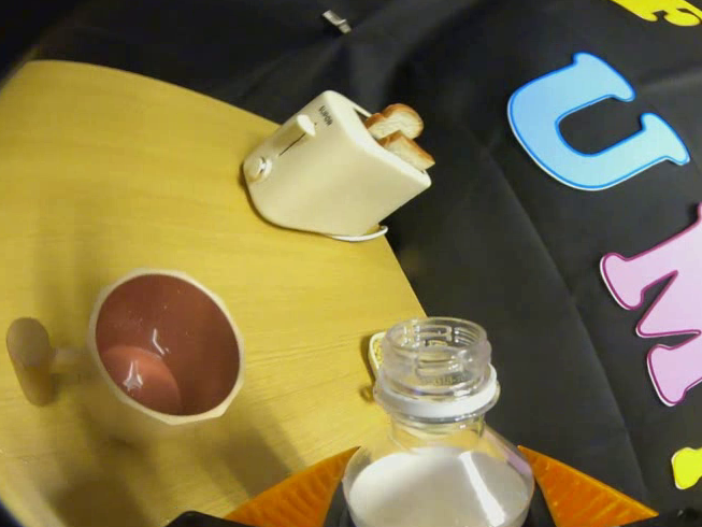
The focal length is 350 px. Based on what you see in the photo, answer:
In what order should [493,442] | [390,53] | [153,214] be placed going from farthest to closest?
1. [390,53]
2. [153,214]
3. [493,442]

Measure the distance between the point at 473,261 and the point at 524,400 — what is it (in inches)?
12.39

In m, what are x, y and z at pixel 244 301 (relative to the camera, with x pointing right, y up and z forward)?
(-0.105, -0.039, 0.333)

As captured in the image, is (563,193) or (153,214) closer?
(153,214)

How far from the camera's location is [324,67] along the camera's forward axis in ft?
2.808

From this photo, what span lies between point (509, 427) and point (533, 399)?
0.281 ft

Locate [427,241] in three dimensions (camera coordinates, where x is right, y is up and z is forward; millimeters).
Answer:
(143, 49, 656)

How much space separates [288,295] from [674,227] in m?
0.631

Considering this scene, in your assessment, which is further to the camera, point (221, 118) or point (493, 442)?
point (221, 118)

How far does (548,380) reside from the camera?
1.710 feet

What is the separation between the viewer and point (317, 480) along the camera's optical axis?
103 millimetres

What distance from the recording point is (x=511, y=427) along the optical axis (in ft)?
1.803

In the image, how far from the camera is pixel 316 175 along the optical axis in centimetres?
37.3

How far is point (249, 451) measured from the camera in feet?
0.704

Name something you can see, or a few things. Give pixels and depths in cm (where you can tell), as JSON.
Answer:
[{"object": "bottle", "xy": [437, 467], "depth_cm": 8.2}, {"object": "table", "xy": [70, 186]}]

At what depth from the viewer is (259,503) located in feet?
0.280

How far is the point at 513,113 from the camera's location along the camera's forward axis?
579 mm

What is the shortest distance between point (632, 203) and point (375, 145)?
460 mm
